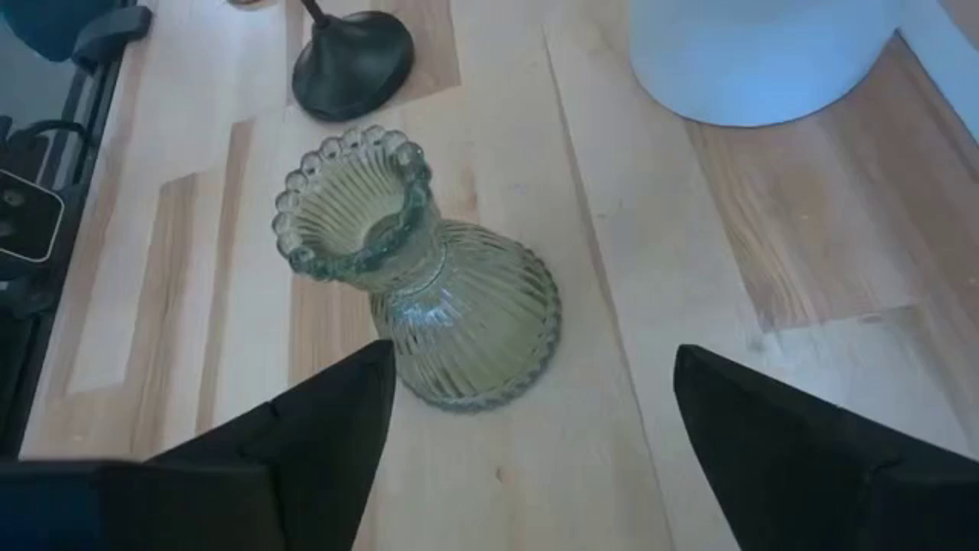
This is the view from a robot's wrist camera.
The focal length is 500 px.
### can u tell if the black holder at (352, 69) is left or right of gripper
Left.

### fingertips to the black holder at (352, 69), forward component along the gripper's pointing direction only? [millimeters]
Roughly 169 millimeters.

